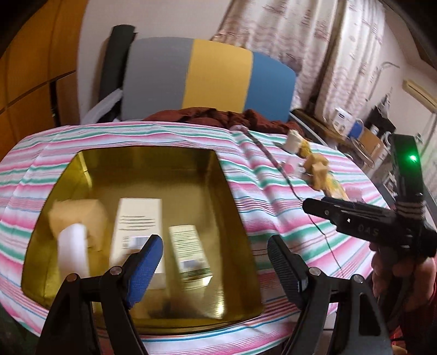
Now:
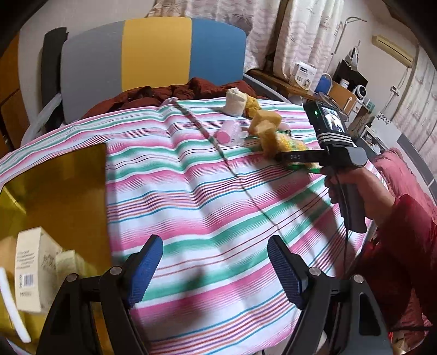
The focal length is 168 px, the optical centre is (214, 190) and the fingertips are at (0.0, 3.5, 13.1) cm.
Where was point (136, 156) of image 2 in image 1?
[228, 167]
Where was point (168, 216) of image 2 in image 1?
[261, 216]
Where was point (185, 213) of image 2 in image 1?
[269, 216]
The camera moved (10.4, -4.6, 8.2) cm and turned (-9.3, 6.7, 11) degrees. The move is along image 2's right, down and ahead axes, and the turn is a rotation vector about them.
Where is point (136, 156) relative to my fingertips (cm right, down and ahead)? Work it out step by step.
In image 1: (228, 167)
Lens distortion: too large to triangulate
Depth by eye: about 25.3 cm
Right of the camera: about -12.9 cm
Down from the camera: about -5.7 cm
From the fingertips = (right, down, depth) - fingertips = (-12.9, -5.7, 25.3) - (0.0, 3.5, 13.1) = (-12.9, -9.2, 12.2) cm
Would the fingertips close on that exact spot? no
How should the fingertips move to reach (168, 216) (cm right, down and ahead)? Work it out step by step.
In image 1: (261, 216)
Lens distortion: small
With the camera's turn undone = (261, 216) rotated by (9.3, -6.7, -11) degrees = (242, 181)
Disparity in x = 242 - 168 = 74 px
Pixels from centre = 242 - 214 = 28 px
Depth = (focal length * move right - pixels from centre * move ahead) / disparity = (168 * 10.4 - 28 * 8.2) / 74 = (1747.2 - 229.6) / 74 = 1517.6 / 74 = 20.5 cm
Right of the camera: about -5.8 cm
Down from the camera: about 3.3 cm
From the fingertips = (right, down, depth) - fingertips = (-5.8, 3.3, 20.5) - (0.0, 3.5, 13.1) = (-5.8, -0.2, 7.4) cm
Would the fingertips close on that exact spot? no
